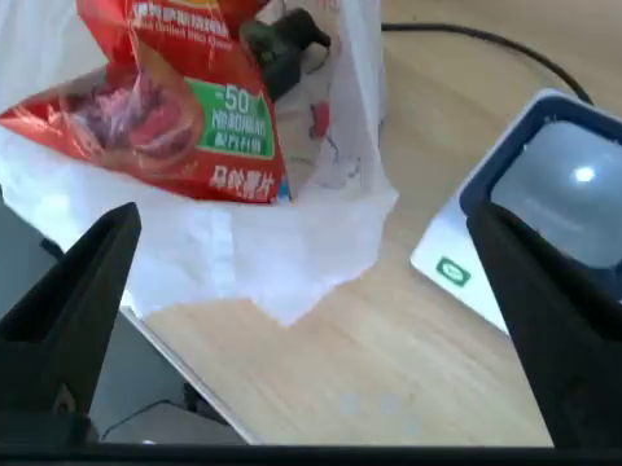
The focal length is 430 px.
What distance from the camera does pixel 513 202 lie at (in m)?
0.197

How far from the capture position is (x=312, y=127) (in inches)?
10.61

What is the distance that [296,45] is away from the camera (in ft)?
0.904

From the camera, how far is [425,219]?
0.270 m

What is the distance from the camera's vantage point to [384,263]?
249mm
